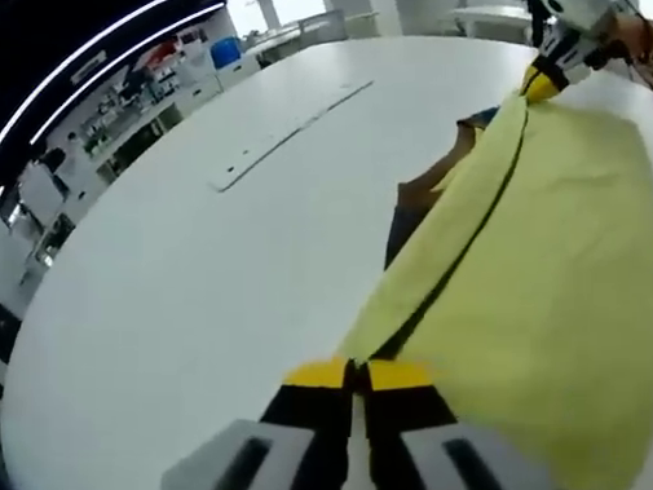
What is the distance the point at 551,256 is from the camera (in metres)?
0.12

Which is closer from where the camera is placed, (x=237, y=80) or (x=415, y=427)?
(x=415, y=427)

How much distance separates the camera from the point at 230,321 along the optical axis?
0.575 ft

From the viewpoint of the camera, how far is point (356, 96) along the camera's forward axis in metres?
0.36

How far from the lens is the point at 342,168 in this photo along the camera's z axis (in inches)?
9.59

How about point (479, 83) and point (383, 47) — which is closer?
point (479, 83)

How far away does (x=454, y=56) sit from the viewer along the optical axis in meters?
0.41

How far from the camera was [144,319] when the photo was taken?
8.12 inches

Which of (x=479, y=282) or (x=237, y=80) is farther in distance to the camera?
(x=237, y=80)

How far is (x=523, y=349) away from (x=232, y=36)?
280.2 cm

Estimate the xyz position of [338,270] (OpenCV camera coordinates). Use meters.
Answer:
(0.007, 0.016, 0.173)

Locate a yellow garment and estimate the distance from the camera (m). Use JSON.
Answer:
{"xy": [563, 265], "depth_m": 0.112}

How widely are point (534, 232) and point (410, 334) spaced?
0.10 metres

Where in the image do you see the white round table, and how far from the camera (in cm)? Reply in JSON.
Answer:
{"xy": [186, 276], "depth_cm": 22.1}

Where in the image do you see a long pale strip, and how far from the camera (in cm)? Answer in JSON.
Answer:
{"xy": [269, 145], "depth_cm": 32.3}

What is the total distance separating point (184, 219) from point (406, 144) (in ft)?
0.84

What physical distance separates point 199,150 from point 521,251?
48.2 cm

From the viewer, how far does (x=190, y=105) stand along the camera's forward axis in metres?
1.74

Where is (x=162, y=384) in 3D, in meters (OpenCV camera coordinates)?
(-0.126, 0.103, 0.158)

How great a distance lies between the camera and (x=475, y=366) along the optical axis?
10.5cm
